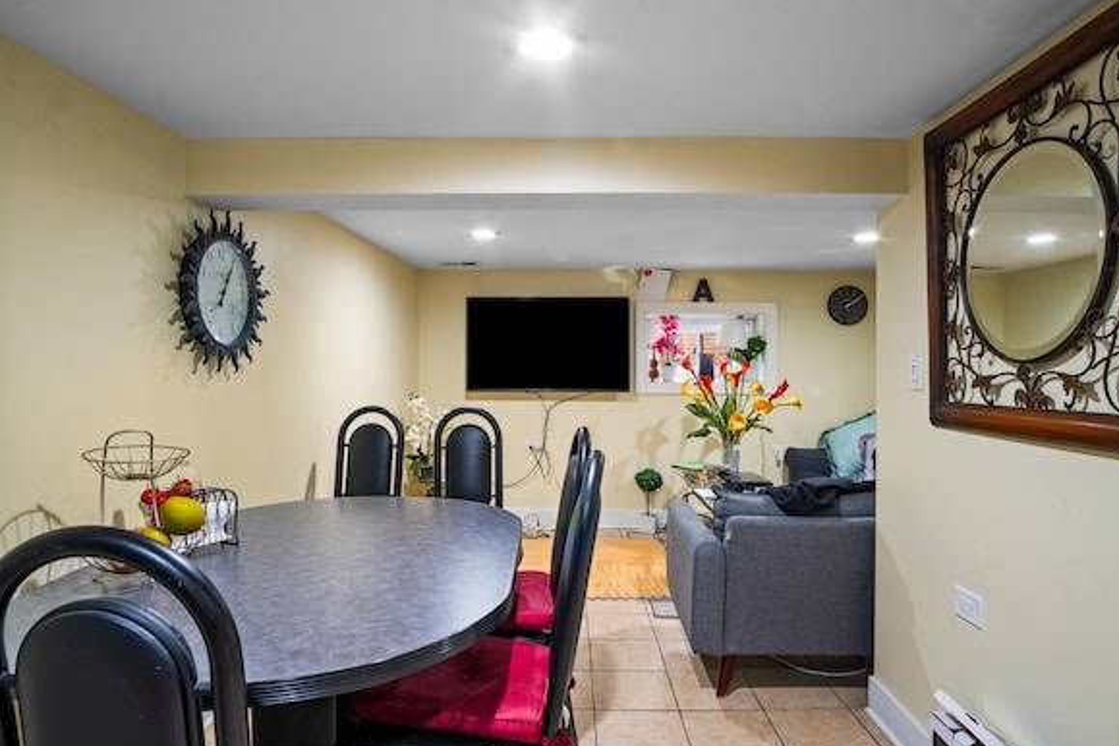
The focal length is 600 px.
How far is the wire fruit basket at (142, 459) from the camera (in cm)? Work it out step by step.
Endpoints: (81, 453), (188, 459)
True size ≈ 34.4 cm
Size in pixels = sqrt((188 - 81)^2 + (459 - 453)^2) = 107 px
Depth = focal length * true size / size in pixels = 600 * 34.4 / 107 = 192.9 cm
